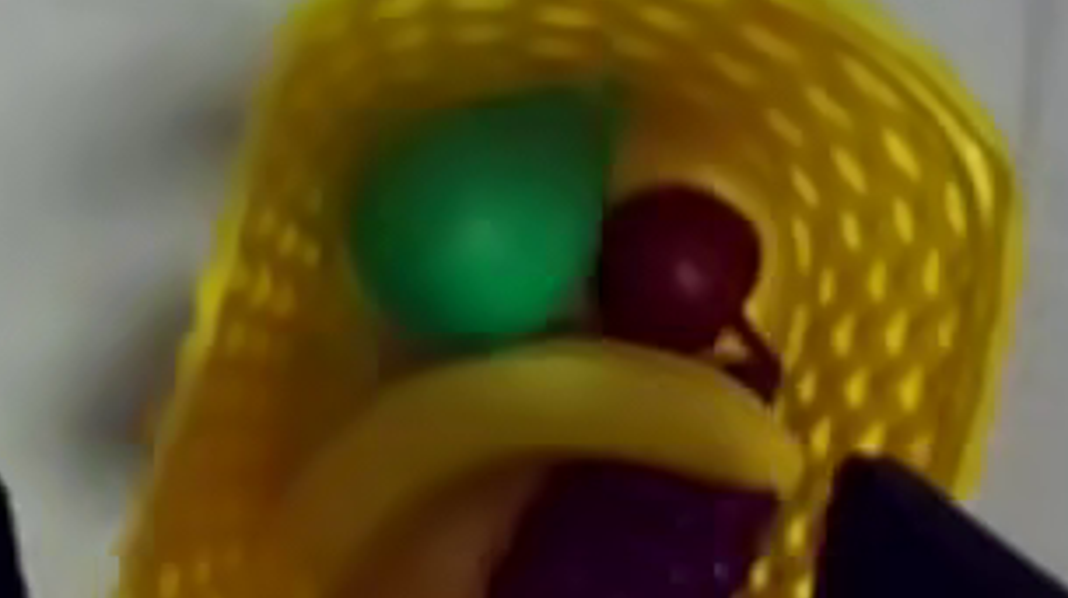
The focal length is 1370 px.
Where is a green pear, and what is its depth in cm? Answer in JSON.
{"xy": [470, 215], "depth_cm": 32.7}
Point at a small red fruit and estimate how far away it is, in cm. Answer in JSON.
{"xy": [677, 260], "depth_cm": 34.0}
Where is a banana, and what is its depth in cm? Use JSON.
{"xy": [537, 424], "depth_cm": 33.1}
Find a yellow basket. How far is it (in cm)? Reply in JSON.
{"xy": [908, 302], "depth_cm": 33.7}
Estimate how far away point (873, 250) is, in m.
0.352
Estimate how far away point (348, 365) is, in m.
0.365
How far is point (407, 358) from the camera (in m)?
0.361
